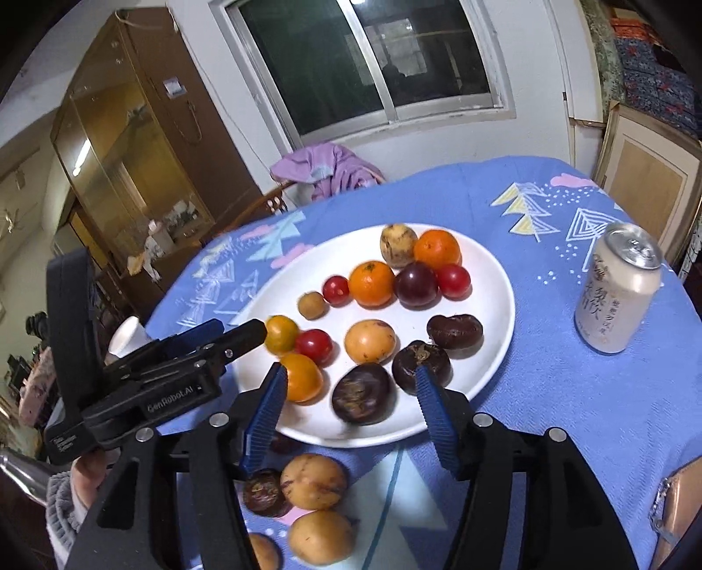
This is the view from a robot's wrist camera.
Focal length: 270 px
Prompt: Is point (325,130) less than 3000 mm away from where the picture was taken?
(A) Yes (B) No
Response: A

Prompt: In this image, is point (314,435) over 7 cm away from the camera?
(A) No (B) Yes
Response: B

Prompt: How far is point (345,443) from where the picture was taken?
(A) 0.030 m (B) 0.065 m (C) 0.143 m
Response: C

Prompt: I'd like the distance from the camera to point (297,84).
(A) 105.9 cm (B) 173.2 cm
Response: A

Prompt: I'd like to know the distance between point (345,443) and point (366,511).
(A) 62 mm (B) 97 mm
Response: A

